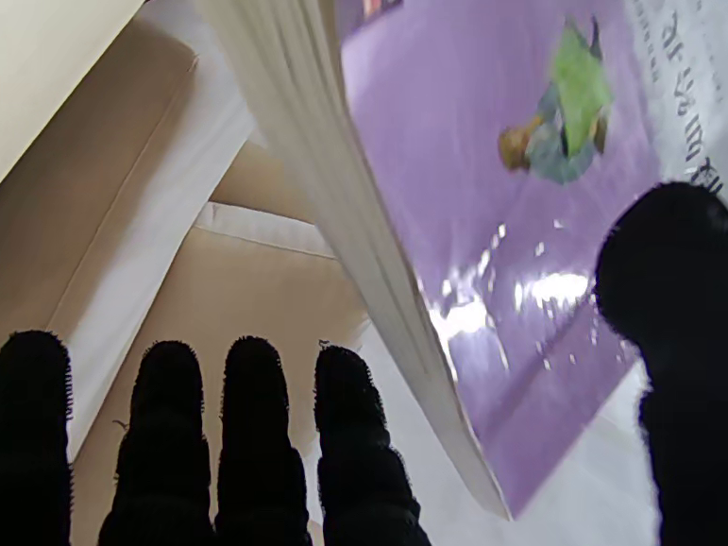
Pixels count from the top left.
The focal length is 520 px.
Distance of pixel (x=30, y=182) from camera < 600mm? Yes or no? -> yes
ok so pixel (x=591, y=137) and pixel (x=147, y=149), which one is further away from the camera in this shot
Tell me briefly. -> Of pixel (x=591, y=137) and pixel (x=147, y=149), the one farther from the camera is pixel (x=147, y=149).
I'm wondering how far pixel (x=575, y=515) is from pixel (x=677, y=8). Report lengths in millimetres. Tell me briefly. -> The direct distance between pixel (x=677, y=8) and pixel (x=575, y=515) works out to 531mm.
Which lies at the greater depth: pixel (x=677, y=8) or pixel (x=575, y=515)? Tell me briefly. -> Comparing pixel (x=677, y=8) with pixel (x=575, y=515), the object at greater depth is pixel (x=575, y=515).
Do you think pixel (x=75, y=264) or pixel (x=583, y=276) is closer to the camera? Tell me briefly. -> Between pixel (x=75, y=264) and pixel (x=583, y=276), the one closer to the camera is pixel (x=583, y=276).
